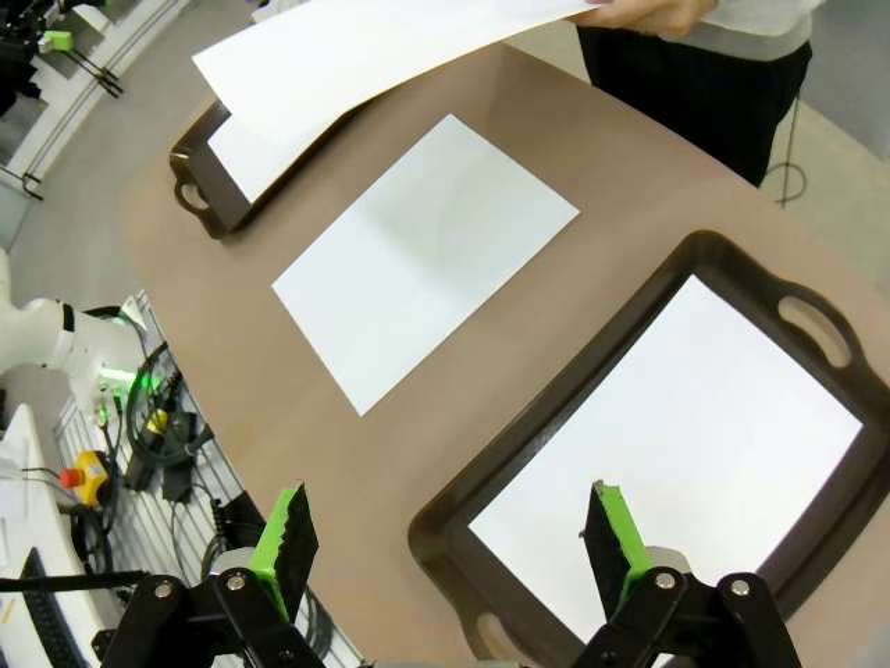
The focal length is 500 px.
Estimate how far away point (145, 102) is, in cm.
263.7
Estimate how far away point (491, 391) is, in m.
0.45
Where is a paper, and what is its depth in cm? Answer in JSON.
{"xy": [452, 221], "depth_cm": 51.2}
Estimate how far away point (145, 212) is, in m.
0.72
